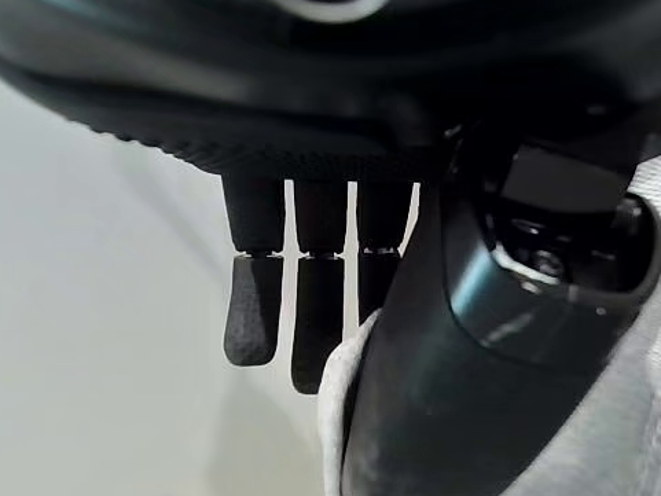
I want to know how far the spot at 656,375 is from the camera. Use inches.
Around 5 in.

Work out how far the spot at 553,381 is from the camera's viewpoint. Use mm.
Around 61 mm.

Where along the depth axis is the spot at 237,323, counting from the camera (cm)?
About 14 cm from the camera.

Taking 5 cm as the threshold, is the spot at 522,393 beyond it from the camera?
Yep

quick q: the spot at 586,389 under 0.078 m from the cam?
Yep

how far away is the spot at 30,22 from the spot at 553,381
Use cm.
Around 8 cm, point to point.

